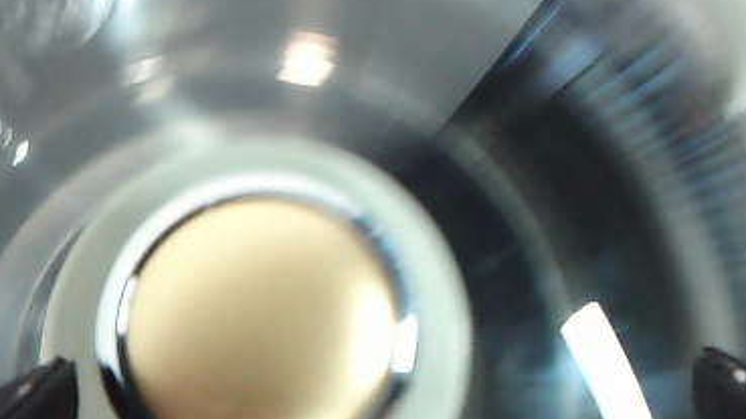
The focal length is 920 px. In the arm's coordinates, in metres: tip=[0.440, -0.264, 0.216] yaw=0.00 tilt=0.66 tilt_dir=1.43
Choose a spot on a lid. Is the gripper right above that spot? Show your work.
Lid: at (172, 79)
Going straight down, the gripper lands at: (377, 391)
Offset right in the image ≈ -0.048 m
Offset up in the image ≈ 0.092 m
Image right, in the arm's axes = (cos(yaw), sin(yaw)) = (cos(0.00), sin(0.00)) = (1.000, 0.000)
Image up, in the arm's axes = (-sin(yaw), cos(yaw)) = (0.000, 1.000)
Move = offset right * image right + offset up * image up = -0.048 * (1.000, 0.000) + 0.092 * (0.000, 1.000) = (-0.048, 0.092) m
New position = tip + move = (0.440, -0.264) + (-0.048, 0.092) = (0.392, -0.172) m
Distance to move = sqrt((-0.048)^2 + 0.092^2) = 0.104 m
Lined up (within 0.02 m)? 0.104 >= 0.02, so no
